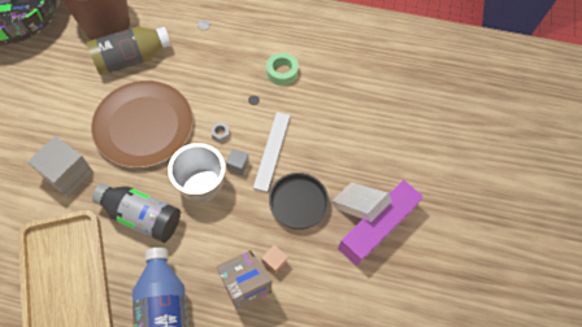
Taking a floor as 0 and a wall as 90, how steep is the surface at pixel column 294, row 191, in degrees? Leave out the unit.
0
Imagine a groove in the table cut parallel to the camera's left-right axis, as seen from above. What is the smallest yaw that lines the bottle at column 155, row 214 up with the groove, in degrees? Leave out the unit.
23
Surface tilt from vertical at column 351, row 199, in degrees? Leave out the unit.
46
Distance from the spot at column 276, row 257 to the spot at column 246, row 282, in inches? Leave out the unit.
2.5
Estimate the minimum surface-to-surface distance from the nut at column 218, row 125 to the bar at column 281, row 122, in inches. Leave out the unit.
2.3
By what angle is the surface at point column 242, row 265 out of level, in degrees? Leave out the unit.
48
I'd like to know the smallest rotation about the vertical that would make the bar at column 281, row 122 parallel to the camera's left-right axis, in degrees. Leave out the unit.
76
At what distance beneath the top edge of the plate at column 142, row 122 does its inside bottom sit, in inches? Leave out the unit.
0.4
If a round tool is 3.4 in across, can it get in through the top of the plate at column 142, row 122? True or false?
true
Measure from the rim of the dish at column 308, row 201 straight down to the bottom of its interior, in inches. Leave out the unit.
0.5
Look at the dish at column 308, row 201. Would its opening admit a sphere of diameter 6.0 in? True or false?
false
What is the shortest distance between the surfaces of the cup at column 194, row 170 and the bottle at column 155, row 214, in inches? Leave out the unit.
0.7
